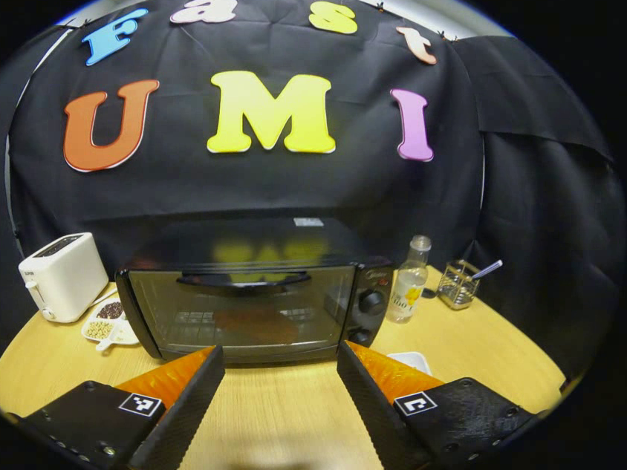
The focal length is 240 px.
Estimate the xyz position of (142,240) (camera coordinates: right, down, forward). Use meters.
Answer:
(-0.422, 0.010, 0.477)

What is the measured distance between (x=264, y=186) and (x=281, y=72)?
1.235 ft

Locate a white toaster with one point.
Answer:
(62,276)

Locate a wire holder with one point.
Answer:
(458, 285)

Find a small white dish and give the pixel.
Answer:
(408, 361)

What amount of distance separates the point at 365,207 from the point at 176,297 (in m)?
0.579

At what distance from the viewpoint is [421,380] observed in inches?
3.44

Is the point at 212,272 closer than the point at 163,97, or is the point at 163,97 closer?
the point at 212,272

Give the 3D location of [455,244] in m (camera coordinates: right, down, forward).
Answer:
(0.579, 0.034, 0.844)

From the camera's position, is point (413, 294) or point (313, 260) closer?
point (313, 260)

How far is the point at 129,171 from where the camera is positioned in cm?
43.3

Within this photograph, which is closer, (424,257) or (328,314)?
(328,314)

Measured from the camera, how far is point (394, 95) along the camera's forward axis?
60.2 centimetres

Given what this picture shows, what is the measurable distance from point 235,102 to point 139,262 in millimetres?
501

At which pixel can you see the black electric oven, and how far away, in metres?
[249,304], 0.240 metres

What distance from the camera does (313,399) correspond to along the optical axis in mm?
238

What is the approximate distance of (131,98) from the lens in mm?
370

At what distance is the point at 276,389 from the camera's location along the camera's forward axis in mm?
249

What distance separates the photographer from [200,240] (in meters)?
0.289

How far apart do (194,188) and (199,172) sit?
1.87 inches

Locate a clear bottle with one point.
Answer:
[409, 289]

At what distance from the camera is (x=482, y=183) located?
0.801 metres
